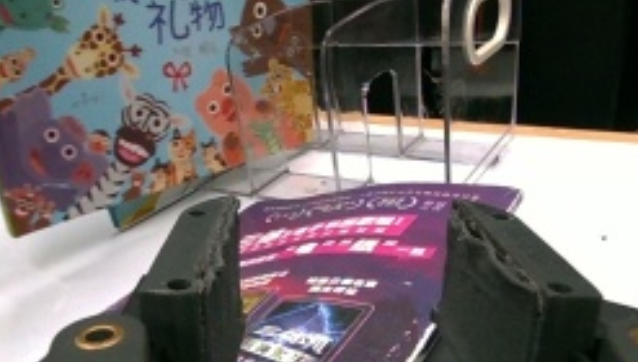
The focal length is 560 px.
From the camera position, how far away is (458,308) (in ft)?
0.330

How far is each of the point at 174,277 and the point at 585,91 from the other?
1.828m

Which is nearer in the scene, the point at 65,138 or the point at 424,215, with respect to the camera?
the point at 424,215

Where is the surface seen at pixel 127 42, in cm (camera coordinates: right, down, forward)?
(-13.1, -9.4, 38.8)

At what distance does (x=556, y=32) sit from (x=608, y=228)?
63.11 inches

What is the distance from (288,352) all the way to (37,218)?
238mm

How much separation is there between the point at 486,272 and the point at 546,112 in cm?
197.7

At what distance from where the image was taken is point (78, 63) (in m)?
0.365

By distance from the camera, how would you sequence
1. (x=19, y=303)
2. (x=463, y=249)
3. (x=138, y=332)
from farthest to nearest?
(x=19, y=303) > (x=463, y=249) > (x=138, y=332)

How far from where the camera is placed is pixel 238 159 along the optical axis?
1.567 ft

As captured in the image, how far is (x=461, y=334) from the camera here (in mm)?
98

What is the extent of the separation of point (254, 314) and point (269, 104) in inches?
8.90

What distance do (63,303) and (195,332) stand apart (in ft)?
1.007

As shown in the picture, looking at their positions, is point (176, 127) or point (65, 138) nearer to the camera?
point (65, 138)

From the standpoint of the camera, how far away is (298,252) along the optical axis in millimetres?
282

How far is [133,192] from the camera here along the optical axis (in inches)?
16.10

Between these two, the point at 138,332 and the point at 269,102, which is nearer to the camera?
the point at 138,332

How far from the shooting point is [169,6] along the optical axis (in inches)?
15.95

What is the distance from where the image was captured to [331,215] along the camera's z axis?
316 mm

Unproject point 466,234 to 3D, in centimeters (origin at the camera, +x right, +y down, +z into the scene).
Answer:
(2.5, 0.9, 9.8)

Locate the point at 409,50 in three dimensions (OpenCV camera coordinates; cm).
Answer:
(6.9, -9.9, 44.3)

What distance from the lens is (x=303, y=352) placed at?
0.202 metres

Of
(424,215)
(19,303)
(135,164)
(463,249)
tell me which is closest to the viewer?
(463,249)
